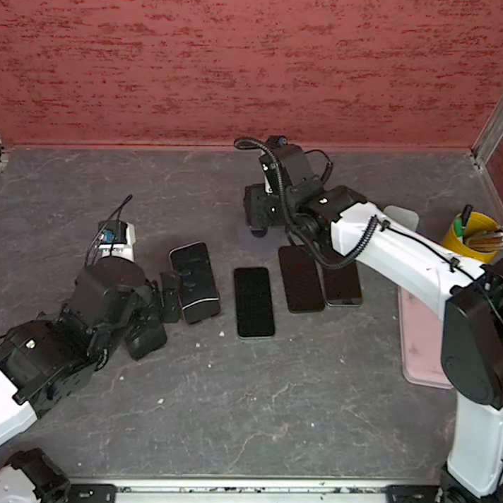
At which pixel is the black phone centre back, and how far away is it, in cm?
(191, 268), 90.5 cm
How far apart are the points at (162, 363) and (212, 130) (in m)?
0.565
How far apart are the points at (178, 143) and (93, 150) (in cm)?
20.6
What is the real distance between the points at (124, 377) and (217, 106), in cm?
61.2
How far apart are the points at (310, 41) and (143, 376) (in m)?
0.714
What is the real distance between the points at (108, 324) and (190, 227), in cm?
55.3
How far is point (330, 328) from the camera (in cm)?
94.8
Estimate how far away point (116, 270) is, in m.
0.556
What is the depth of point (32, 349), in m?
0.513
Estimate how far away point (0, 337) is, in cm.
52.8
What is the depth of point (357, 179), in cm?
118.9
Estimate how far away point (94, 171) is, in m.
1.195
